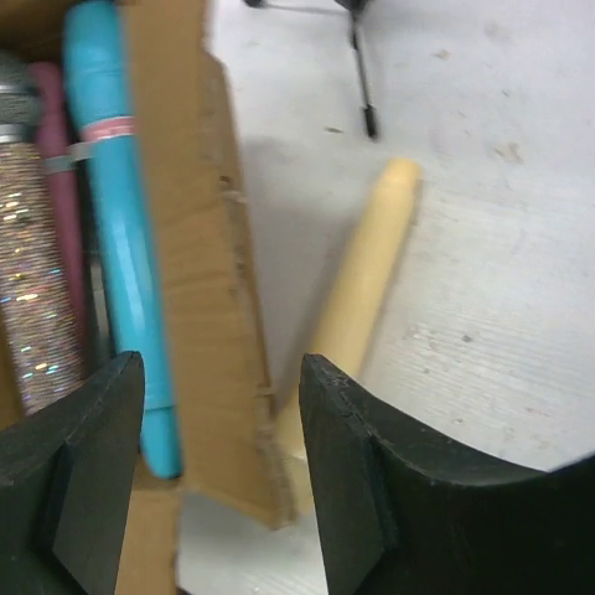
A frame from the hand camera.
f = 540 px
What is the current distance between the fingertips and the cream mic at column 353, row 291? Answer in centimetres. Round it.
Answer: 21
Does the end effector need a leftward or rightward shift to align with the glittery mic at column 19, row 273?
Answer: left
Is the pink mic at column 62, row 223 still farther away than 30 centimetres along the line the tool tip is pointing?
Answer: no
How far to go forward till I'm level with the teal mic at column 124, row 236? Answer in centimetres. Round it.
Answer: 11
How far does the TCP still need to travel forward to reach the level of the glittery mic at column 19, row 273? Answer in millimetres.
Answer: 122
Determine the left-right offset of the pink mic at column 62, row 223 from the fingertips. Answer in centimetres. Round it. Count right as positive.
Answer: -9
